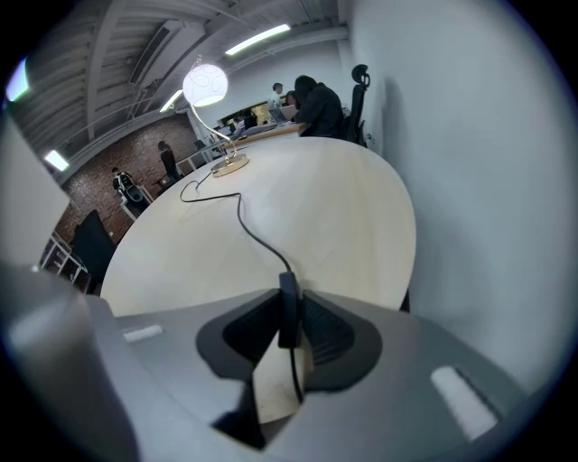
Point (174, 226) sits 27.3 centimetres from the camera.
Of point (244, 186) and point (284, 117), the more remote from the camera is point (284, 117).
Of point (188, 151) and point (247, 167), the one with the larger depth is point (188, 151).
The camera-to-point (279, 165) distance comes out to 36.6 centimetres.
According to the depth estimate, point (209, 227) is 22.8 centimetres from the camera.
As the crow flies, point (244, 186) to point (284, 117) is 160.6 centimetres.
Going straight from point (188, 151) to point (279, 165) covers 550.6 centimetres.
